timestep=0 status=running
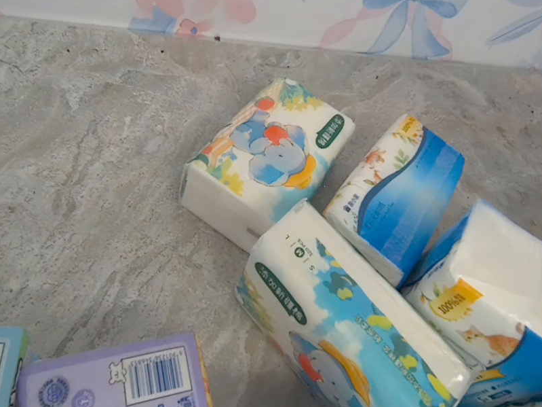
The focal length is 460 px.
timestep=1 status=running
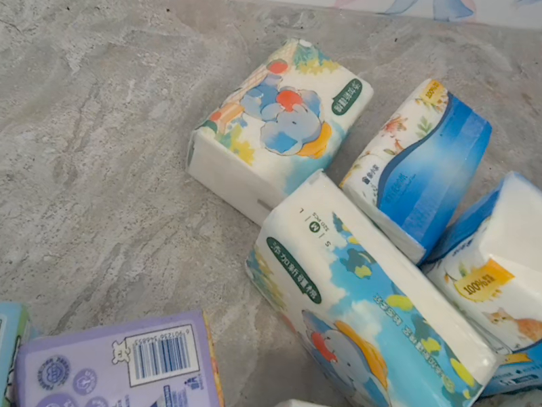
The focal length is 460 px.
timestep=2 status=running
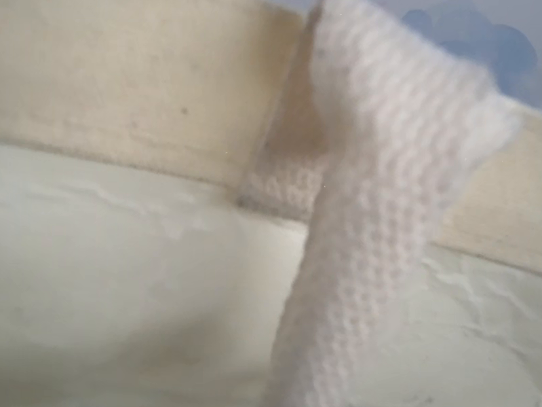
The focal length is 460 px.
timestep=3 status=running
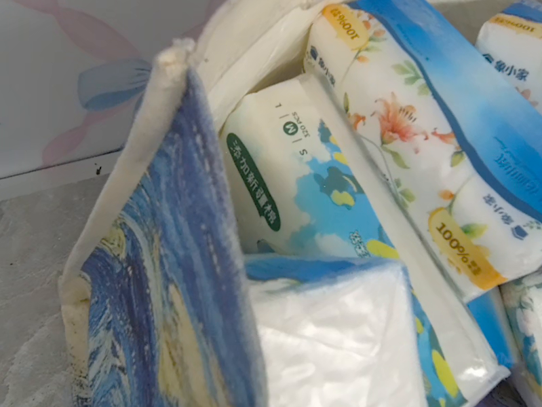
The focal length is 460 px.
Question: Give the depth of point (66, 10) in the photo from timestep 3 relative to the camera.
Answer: Point (66, 10) in the photo from timestep 3 sits about 27.7 cm away.

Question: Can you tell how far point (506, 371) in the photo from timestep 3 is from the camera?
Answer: 18.9 cm or so.

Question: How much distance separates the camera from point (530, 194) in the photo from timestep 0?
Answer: I'd estimate 50.0 cm.

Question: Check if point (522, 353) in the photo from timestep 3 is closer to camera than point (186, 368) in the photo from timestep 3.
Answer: No

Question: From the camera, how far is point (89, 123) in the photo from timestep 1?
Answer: Maybe 36.3 cm.

